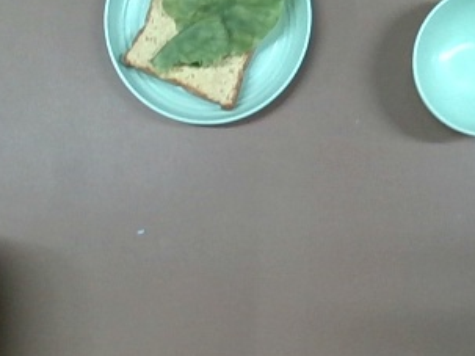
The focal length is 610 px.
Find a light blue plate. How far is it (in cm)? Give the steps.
Pixel: (278, 58)
Opposite edges: (105, 19), (311, 19)
Span in pixels = 311 - 105 = 206 px
Real span: about 19.9 cm
Depth = focal length * real span / span in pixels = 610 * 19.9 / 206 = 58.9 cm
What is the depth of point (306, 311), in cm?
61.2
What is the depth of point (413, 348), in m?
0.607
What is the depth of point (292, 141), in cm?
60.4
